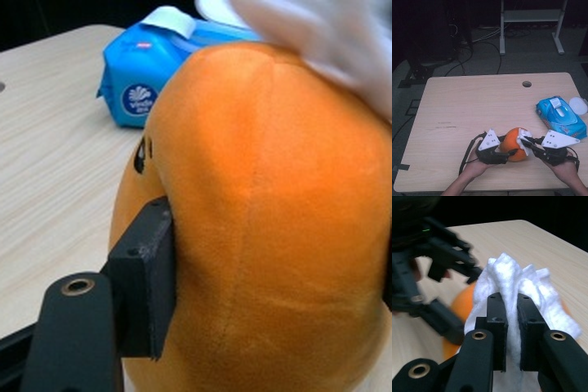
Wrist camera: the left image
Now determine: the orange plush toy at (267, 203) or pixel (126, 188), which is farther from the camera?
I think pixel (126, 188).

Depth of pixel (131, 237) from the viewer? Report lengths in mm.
Depth: 76 millimeters.

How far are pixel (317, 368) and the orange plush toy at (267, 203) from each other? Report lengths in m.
Roughly 0.042 meters in a straight line.

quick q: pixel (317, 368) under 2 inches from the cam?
no

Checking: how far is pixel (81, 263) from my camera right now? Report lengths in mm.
I'd estimate 221 millimeters.

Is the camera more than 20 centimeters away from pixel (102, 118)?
yes

